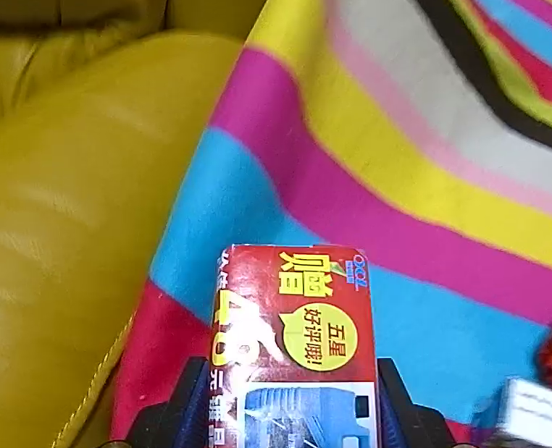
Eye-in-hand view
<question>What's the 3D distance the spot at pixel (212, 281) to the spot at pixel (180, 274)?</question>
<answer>They're about 1.4 centimeters apart.</answer>
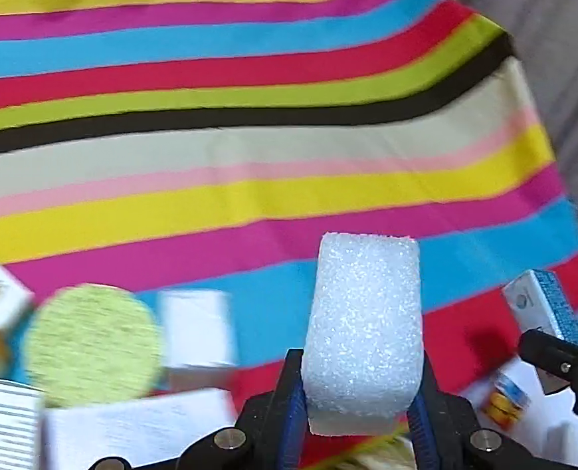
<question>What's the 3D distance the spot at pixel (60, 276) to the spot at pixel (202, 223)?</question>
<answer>They're about 11.0 centimeters apart.</answer>
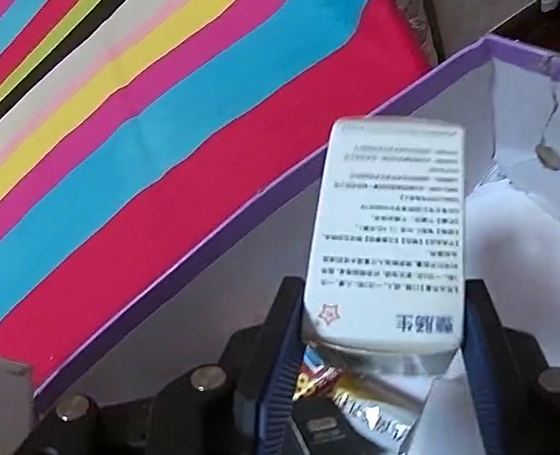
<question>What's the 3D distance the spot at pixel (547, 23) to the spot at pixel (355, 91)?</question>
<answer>They're about 96.0 centimeters apart.</answer>
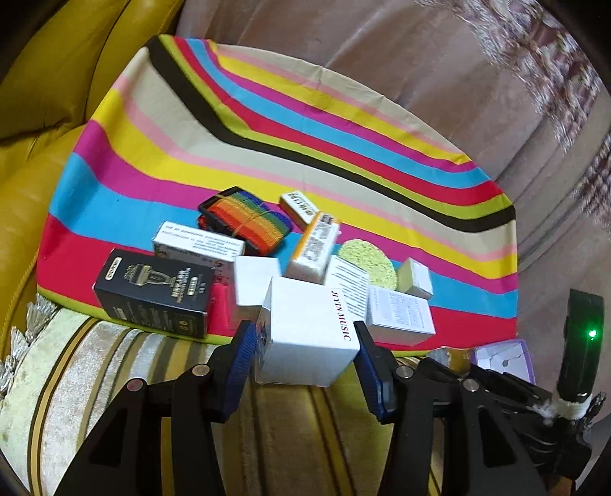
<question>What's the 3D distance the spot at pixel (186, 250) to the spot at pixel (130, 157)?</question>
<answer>They're about 17.6 centimeters apart.</answer>
